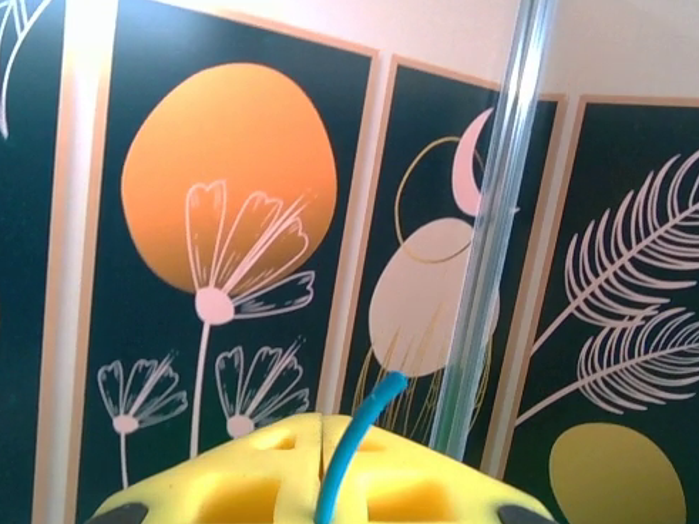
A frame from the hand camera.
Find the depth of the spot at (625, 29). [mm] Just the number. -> 732
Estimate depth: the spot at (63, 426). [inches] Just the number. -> 22.4
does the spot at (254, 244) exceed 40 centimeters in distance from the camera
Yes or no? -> yes
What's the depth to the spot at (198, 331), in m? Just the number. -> 0.638
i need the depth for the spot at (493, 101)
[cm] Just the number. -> 83.5
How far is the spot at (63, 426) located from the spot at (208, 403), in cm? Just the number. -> 16.3
